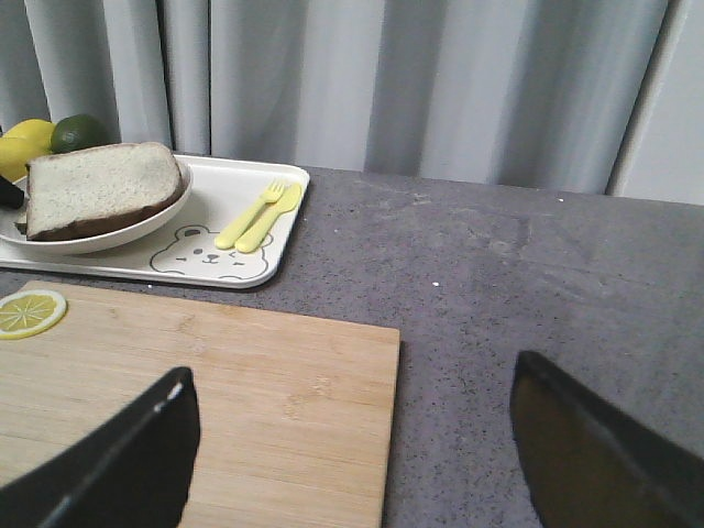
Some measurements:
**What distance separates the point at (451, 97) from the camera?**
70.5 cm

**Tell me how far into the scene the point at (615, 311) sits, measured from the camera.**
51.2 cm

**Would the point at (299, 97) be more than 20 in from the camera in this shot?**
yes

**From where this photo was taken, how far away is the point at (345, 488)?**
32.4 cm

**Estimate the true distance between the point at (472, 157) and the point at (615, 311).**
30.4 cm

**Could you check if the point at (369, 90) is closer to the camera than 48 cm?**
no

